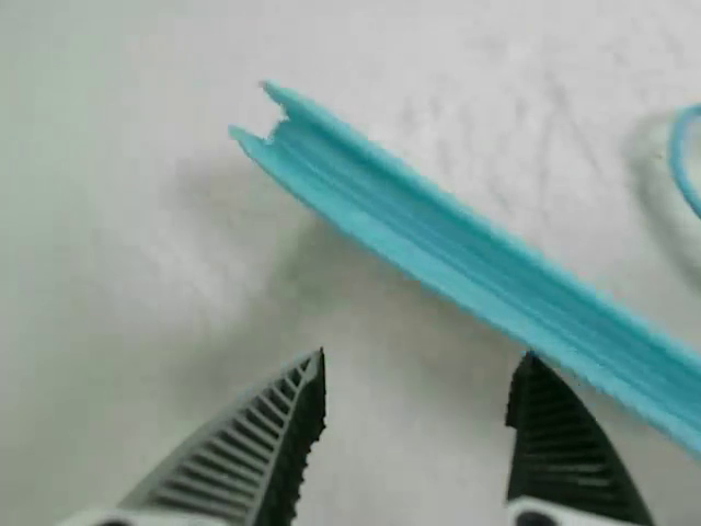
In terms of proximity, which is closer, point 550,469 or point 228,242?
point 550,469

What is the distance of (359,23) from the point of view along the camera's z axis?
23.9 centimetres

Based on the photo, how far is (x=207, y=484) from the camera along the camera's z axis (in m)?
0.084

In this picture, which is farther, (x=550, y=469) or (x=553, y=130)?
(x=553, y=130)

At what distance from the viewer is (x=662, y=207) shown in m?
0.210

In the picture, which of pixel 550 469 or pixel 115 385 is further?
pixel 115 385

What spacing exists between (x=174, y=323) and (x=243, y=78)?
0.402ft

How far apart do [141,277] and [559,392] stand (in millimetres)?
193

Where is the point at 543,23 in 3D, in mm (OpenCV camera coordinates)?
(89, -112, 229)

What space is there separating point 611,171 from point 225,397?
0.640 ft

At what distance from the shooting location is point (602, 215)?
8.40 inches

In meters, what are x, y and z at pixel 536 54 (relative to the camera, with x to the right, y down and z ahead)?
(0.085, -0.097, 0.228)

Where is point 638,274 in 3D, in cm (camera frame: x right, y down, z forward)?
(12.0, 0.3, 20.8)

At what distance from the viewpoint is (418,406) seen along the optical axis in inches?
8.32

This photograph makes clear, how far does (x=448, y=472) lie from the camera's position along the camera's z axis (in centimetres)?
20.6

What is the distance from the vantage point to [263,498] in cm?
8.3

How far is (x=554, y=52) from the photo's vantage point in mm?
227

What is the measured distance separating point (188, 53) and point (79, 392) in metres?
0.172

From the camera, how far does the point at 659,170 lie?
0.213m

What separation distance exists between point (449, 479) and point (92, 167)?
0.728 ft

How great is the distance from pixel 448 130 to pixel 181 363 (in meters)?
0.161
